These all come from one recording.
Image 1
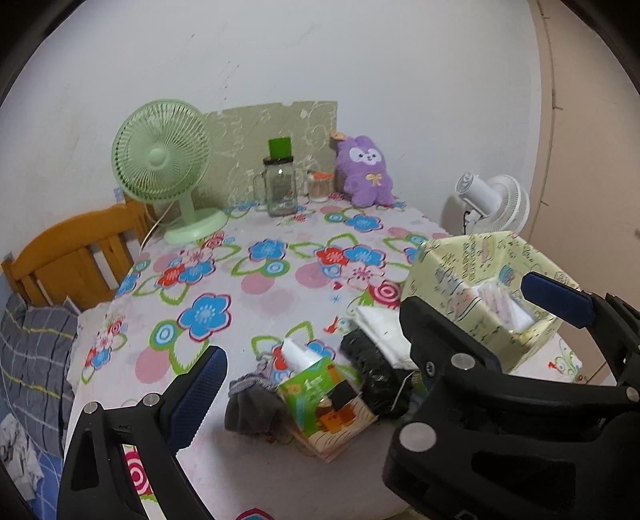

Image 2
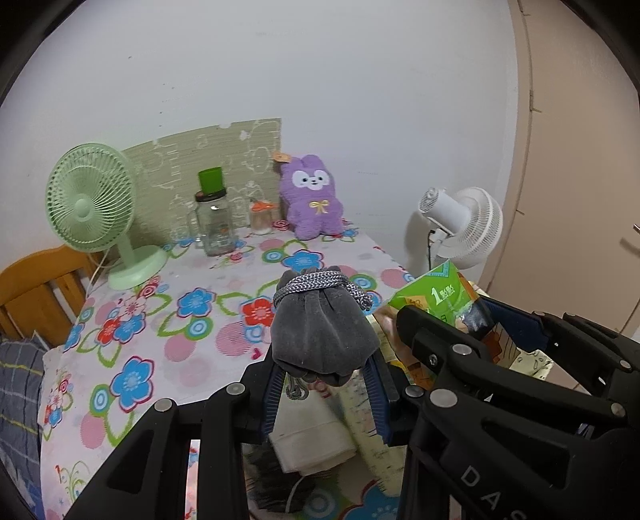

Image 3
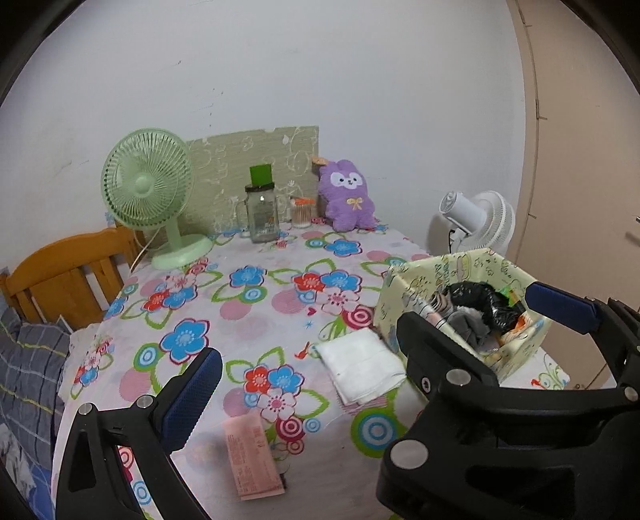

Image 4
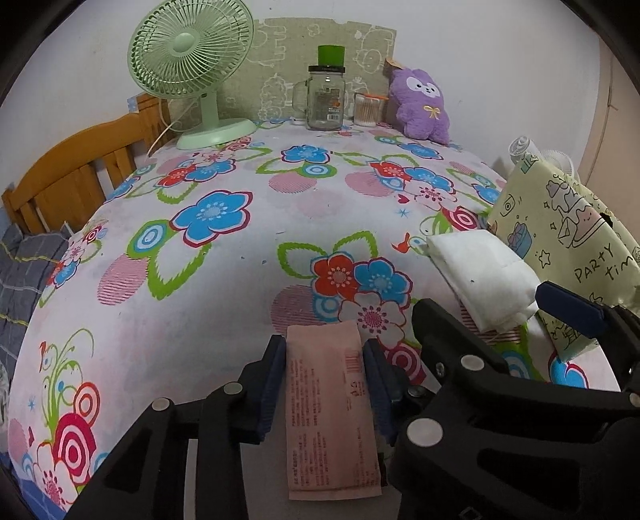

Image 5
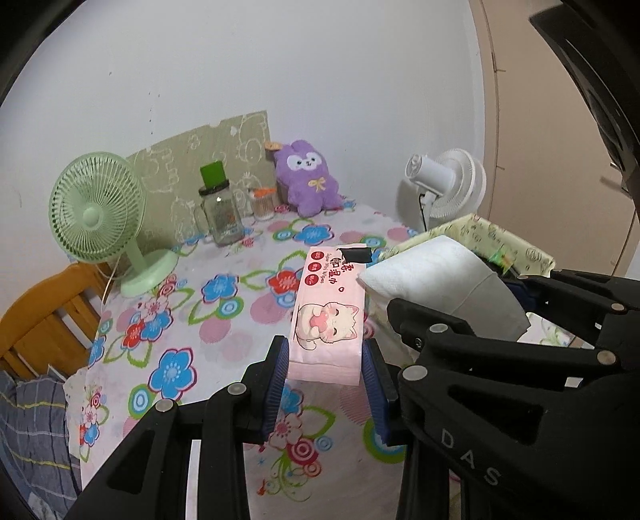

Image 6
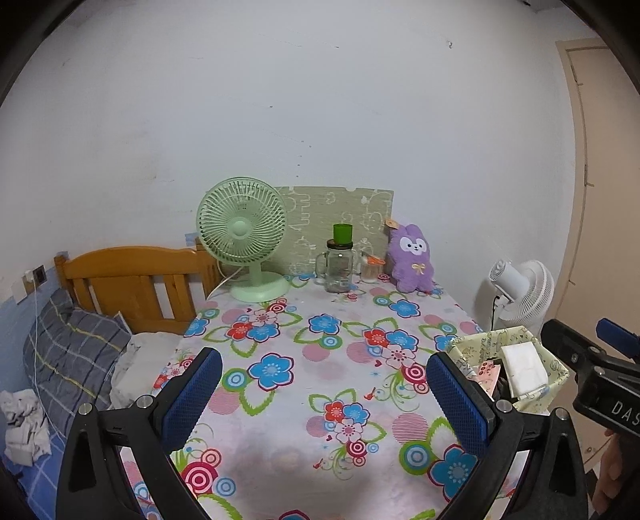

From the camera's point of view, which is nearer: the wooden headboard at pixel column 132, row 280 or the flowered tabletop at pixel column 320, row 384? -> flowered tabletop
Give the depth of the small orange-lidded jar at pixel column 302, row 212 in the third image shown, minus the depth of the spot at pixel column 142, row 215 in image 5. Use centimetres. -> 27.9
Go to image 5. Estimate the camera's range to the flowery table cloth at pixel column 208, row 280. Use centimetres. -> 43.8
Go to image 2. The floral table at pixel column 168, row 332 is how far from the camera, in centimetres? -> 32.9
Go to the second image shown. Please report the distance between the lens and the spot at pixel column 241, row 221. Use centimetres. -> 63.5
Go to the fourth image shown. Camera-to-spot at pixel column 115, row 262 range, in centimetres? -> 16.8
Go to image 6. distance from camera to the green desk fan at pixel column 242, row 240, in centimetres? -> 53.2
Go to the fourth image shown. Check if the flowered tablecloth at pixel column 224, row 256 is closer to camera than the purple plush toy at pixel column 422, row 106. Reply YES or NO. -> YES
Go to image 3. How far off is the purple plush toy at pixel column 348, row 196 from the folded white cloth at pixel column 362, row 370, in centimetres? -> 48.9
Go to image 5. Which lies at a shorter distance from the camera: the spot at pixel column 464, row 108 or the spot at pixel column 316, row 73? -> spot at pixel column 316, row 73
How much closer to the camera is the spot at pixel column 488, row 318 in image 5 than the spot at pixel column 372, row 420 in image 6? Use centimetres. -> 22.4
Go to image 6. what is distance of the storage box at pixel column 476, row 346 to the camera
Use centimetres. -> 34.3
